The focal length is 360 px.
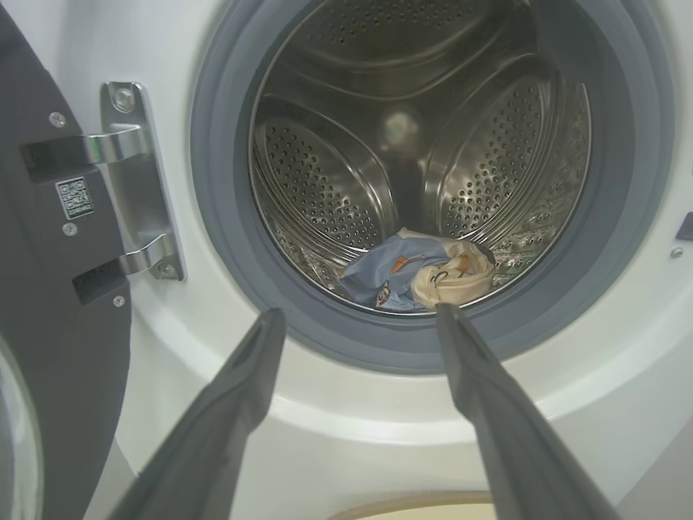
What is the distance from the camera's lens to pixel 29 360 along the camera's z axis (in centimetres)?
17.9

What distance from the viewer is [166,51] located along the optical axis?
19.9 cm

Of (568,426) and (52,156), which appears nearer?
(52,156)

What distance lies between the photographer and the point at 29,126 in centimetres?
16.1

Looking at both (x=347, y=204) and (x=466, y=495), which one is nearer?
(x=466, y=495)

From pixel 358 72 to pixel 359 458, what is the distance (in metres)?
0.473

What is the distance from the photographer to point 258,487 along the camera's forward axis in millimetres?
397

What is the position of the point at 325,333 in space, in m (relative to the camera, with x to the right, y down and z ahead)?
(-0.018, 0.062, 0.300)

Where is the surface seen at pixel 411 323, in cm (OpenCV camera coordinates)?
(6.5, 6.4, 35.3)

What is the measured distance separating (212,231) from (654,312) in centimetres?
35.2

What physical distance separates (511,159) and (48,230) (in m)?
0.512

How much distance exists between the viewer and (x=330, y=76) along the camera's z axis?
48.3 centimetres

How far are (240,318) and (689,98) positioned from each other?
34.6cm

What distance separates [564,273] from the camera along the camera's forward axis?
279 mm

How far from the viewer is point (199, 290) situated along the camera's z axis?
0.283 m

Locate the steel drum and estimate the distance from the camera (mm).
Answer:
(342, 181), 562 mm

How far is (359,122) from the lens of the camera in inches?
20.56

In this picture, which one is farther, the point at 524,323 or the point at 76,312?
the point at 524,323
